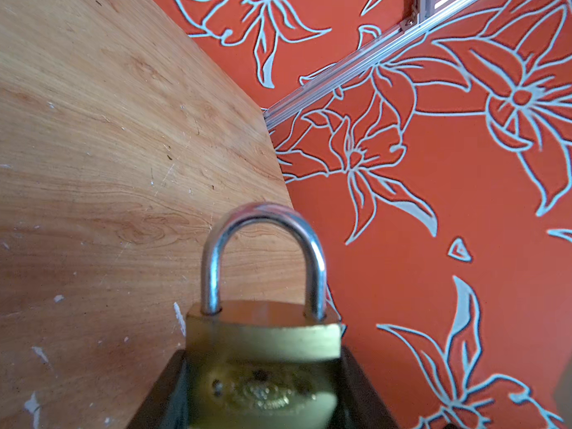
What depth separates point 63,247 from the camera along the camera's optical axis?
0.154 m

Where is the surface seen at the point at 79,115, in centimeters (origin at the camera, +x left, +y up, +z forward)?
(15.8, 7.1, 19.5)

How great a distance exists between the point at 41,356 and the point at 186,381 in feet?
0.358

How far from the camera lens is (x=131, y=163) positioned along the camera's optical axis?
0.227 metres

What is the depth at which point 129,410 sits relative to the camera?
0.158m

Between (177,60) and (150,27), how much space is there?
0.049 meters

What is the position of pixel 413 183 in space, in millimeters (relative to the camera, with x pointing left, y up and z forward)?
(-256, 60, 597)

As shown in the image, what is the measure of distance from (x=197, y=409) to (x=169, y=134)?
27.9 centimetres

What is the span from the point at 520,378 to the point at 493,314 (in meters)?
0.093

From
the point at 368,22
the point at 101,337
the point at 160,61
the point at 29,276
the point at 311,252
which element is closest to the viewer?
the point at 311,252

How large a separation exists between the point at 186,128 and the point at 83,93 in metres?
0.132

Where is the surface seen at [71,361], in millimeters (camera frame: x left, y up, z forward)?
(114, -73, 139)

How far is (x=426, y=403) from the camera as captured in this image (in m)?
0.540

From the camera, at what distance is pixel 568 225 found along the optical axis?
1.630 ft

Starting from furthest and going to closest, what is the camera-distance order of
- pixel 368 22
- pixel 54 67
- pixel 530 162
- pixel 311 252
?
pixel 368 22 > pixel 530 162 > pixel 54 67 > pixel 311 252

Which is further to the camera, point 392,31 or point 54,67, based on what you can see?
point 392,31

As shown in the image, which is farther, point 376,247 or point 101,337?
point 376,247

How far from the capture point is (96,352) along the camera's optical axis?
5.98 inches

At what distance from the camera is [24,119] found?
15.8 centimetres

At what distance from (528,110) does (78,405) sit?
724 millimetres

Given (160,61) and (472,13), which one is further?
(472,13)

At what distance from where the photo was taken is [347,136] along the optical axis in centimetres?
66.6

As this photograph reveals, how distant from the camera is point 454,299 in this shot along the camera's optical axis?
0.543m
